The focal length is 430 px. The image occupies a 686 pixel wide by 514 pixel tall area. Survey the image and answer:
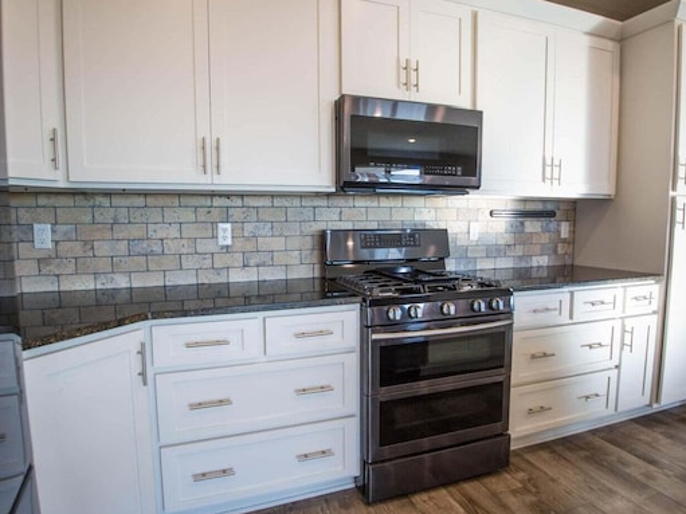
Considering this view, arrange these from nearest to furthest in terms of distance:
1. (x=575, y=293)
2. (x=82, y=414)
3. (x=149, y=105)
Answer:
(x=82, y=414), (x=149, y=105), (x=575, y=293)

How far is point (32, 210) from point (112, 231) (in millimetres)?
322

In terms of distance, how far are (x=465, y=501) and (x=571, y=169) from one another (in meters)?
1.97

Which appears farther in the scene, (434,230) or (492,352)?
(434,230)

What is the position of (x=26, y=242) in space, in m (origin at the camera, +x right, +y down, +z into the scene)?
(-1.39, -0.07, 1.88)

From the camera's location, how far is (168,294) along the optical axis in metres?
1.91

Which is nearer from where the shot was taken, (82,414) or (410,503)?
(82,414)

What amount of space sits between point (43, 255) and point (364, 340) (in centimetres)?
147

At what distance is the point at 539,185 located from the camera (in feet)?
8.34

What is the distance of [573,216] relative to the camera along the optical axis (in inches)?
122

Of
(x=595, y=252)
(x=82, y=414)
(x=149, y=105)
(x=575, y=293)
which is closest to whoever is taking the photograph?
(x=82, y=414)

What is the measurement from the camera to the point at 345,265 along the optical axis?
2.34m

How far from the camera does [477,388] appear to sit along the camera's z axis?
205 centimetres

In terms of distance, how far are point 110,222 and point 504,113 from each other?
83.9 inches

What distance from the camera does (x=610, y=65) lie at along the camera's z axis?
2691 millimetres

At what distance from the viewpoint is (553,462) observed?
2208 millimetres

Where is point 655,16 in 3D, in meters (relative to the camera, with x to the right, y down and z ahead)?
(1.81, -1.39, 2.47)

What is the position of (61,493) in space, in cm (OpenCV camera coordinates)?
(-87, 73, 132)

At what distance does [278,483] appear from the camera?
5.98ft

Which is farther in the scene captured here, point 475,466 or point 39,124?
point 475,466

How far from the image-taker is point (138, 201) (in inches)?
80.7

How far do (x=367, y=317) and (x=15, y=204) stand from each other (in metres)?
1.60

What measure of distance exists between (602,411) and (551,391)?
17.8 inches
